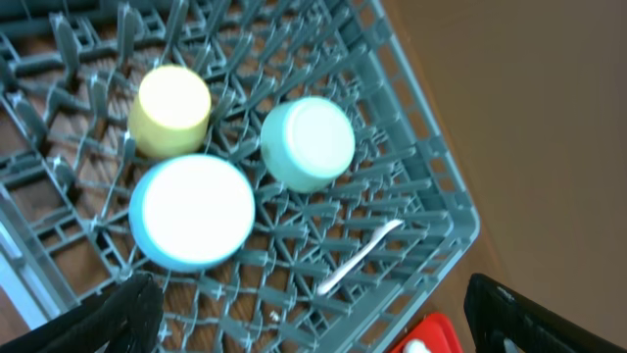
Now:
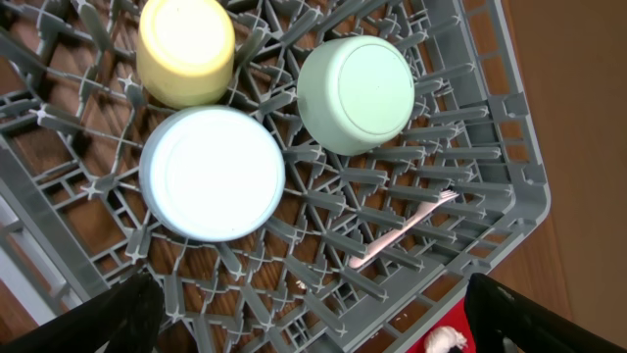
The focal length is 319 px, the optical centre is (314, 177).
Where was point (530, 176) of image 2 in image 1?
[460, 202]
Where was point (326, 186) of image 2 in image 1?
[291, 222]
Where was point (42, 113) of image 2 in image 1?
[58, 161]
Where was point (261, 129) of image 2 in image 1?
[233, 169]
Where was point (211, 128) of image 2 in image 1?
[193, 170]
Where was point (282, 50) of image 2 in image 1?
[246, 112]
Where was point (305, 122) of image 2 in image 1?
[268, 166]
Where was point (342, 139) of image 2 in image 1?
[300, 177]
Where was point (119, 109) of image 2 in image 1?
[107, 163]
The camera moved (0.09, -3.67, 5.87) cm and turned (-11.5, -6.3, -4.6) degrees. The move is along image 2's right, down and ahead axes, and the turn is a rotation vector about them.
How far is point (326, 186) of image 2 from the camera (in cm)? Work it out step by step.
Same point in image 1: (291, 222)
Lens distortion: small
Corrected for the turn = (291, 222) rotated by (11.5, 6.3, 4.6) degrees = (325, 157)
Disparity in y = 157 - 186 = -29 px
Pixels from centre = 157 - 177 = -20 px
Depth = (focal length × move down - pixels from centre × move ahead) / disparity = (319 × (-3.67) - (-20) × 5.87) / (-29) = (-1170.73 - (-117.4)) / (-29) = -1053.33 / (-29) = 36.3 cm
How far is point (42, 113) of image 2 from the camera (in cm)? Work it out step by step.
Same point in image 1: (58, 161)
Lens distortion: small
Corrected for the turn = (58, 161) rotated by (11.5, 6.3, 4.6) degrees = (108, 81)
Disparity in x = 108 - 42 = 66 px
Pixels from centre = 108 - 314 = -206 px
Depth = (focal length × move right - pixels from centre × move ahead) / disparity = (319 × 0.09 - (-206) × 5.87) / 66 = (28.71 - (-1209.22)) / 66 = 1237.93 / 66 = 18.8 cm
